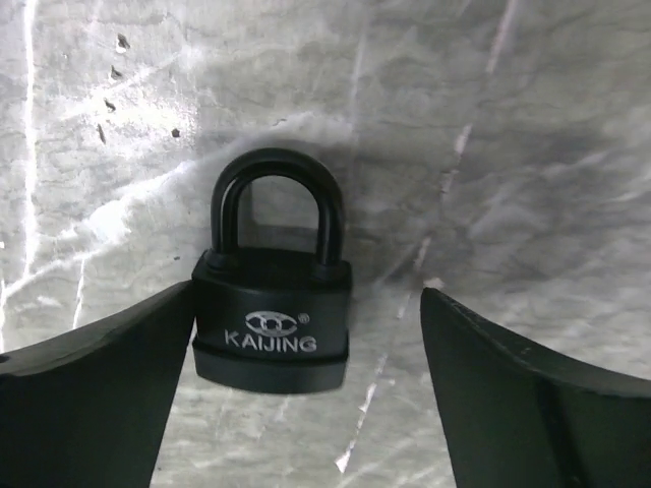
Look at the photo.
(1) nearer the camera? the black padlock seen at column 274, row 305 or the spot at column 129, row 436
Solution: The spot at column 129, row 436.
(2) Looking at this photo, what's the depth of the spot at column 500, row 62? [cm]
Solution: 10.8 cm.
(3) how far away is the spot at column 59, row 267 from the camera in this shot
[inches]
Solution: 6.1 in.
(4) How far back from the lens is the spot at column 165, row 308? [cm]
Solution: 12.0 cm.
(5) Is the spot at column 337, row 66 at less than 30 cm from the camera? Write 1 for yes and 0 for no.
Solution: 1
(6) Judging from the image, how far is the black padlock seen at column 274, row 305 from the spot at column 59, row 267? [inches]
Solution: 3.6 in.
